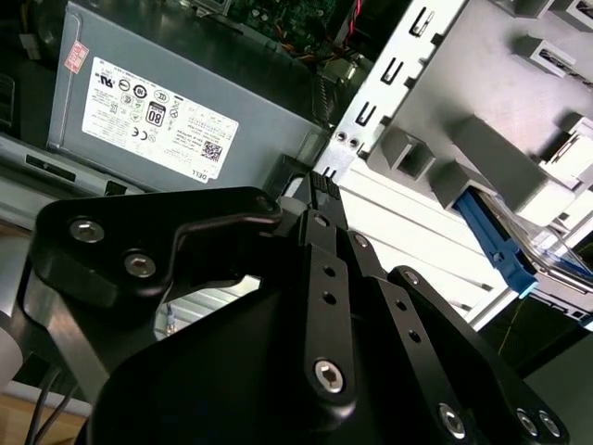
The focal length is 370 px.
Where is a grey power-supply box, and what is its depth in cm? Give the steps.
Location: (171, 101)
Opposite edges: (57, 81), (312, 117)
Size in pixels = sqrt((312 - 57)^2 + (117 - 81)^2) = 258 px
Physical size ≈ 13.4 cm
Distance from the camera = focal length * physical size / size in pixels = 370 * 13.4 / 258 = 19.2 cm
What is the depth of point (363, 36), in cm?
17.2
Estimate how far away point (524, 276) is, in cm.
24.5
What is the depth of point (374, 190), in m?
0.392
